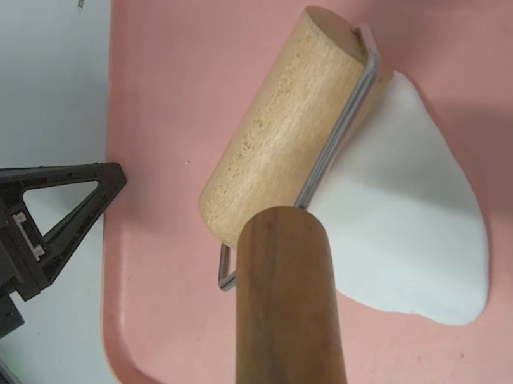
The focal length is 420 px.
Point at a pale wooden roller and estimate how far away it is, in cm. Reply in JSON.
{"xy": [273, 150], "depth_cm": 16.7}
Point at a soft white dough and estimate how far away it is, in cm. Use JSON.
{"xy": [396, 205], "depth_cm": 17.7}
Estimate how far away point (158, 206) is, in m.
0.27
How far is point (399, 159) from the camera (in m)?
0.17
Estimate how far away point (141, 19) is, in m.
0.28
